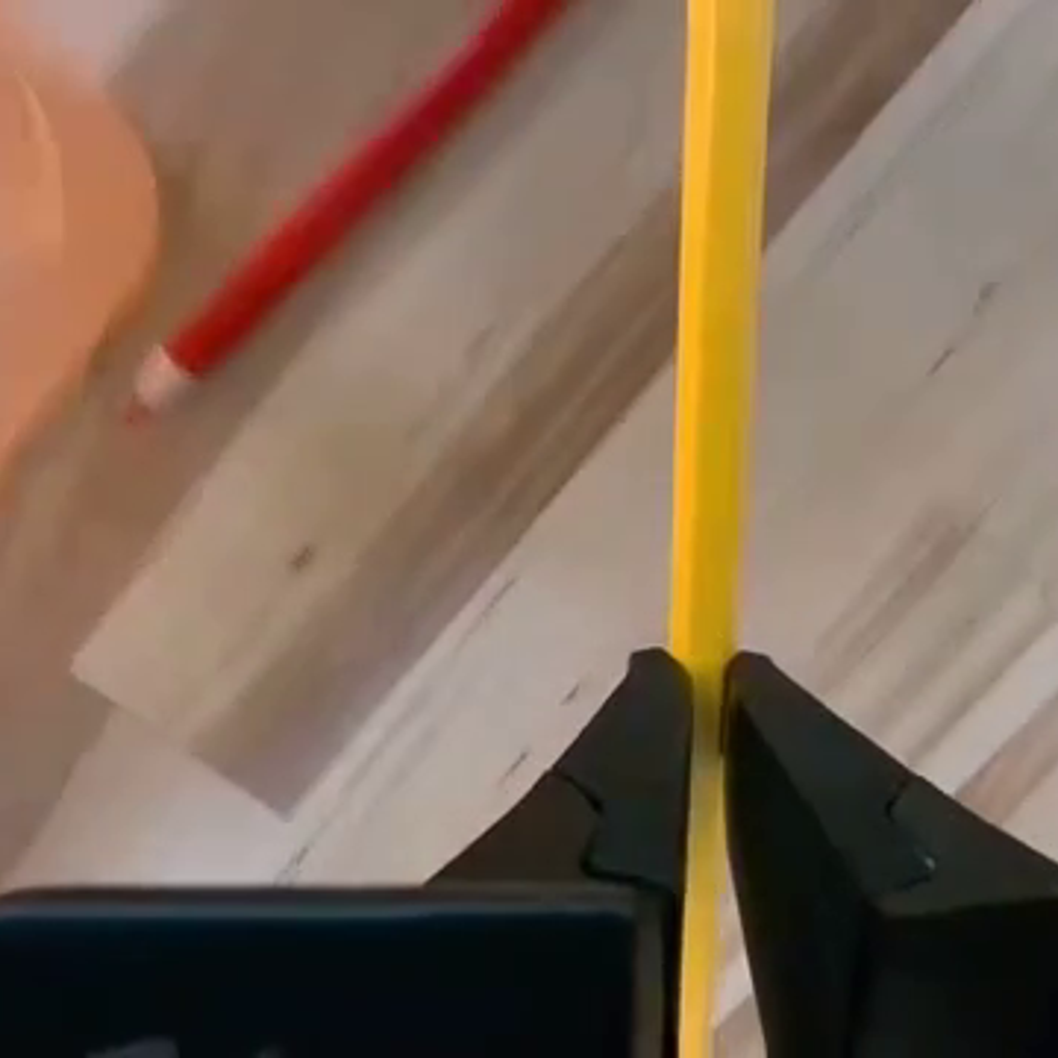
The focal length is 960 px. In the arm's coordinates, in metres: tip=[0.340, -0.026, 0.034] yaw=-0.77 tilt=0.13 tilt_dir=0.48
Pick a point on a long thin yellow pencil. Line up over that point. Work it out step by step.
Long thin yellow pencil: at (727, 54)
Going straight down, the gripper lands at: (686, 594)
Error right in the image ≈ -0.002 m
Error up in the image ≈ 0.067 m
Image right, in the arm's axes = (cos(yaw), sin(yaw)) = (cos(-0.77), sin(-0.77)) = (0.718, -0.696)
Image up, in the arm's axes = (-sin(yaw), cos(yaw)) = (0.696, 0.718)
Move = error right · image right + error up · image up = -0.002 · (0.718, -0.696) + 0.067 · (0.696, 0.718) = (0.045, 0.049) m
Target = tip + move = (0.340, -0.026) + (0.045, 0.049) = (0.385, 0.023) m
Distance to move = √(0.045² + 0.049²) = 0.067 m
Lined up before the move (within 0.02 m)? 0.067 ≥ 0.02, so no
